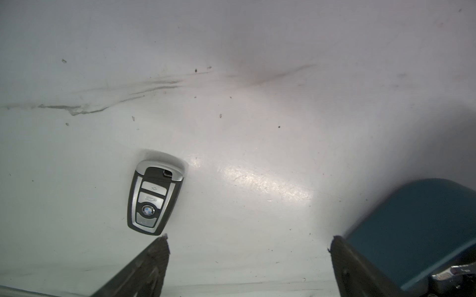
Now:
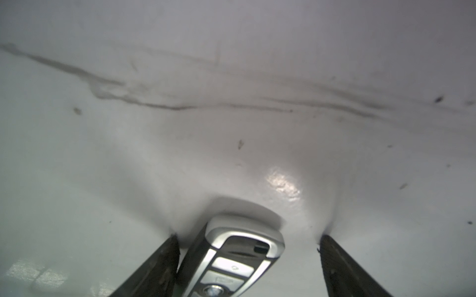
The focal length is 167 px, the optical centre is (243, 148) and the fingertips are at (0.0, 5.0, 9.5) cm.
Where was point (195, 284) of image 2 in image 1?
[136, 204]
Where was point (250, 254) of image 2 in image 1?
[161, 178]
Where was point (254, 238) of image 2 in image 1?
[162, 168]
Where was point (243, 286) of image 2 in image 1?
[164, 204]
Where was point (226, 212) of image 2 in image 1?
[147, 159]
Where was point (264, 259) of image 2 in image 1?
[171, 181]
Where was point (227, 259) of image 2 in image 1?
[149, 182]
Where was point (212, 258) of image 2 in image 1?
[141, 182]
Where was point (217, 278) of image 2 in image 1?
[147, 197]
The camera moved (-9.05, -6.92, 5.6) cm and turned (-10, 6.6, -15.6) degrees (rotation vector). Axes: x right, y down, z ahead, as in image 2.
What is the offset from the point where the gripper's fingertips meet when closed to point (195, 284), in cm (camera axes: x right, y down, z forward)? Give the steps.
In image 1: (136, 204)
Lens distortion: small
Without the rotation = (136, 204) rotated by (10, -6.6, 15.6) degrees = (102, 142)
Shift in y = 142 - 284 = -142 px
Pixels from centre = 142 - 148 = -6 px
Depth = (focal length * move down - pixels from centre * move ahead) / shift = (167 * (-6.92) - (-6) * 5.6) / (-142) = (-1155.64 - (-33.6)) / (-142) = -1122.04 / (-142) = 7.9 cm
Right of the camera ≈ -2.3 cm
Down from the camera ≈ 6.1 cm
From the fingertips = (right, down, depth) - fingertips = (-2.3, 6.1, 7.9) - (0.0, 5.0, 9.5) = (-2.3, 1.1, -1.6) cm
Is that point where the fingertips would close? maybe
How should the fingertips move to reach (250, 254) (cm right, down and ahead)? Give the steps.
In image 1: (161, 178)
Lens distortion: small
Without the rotation = (161, 178) rotated by (10, -6.6, 15.6) degrees = (135, 123)
Shift in y = 123 - 254 = -131 px
Pixels from centre = 123 - 148 = -25 px
Depth = (focal length * move down - pixels from centre * move ahead) / shift = (167 * (-6.92) - (-25) * 5.6) / (-131) = (-1155.64 - (-140)) / (-131) = -1015.64 / (-131) = 7.8 cm
Right of the camera ≈ 0.3 cm
Down from the camera ≈ 4.6 cm
From the fingertips = (right, down, depth) - fingertips = (0.3, 4.6, 7.8) - (0.0, 5.0, 9.5) = (0.3, -0.4, -1.7) cm
Is that point where the fingertips would close? maybe
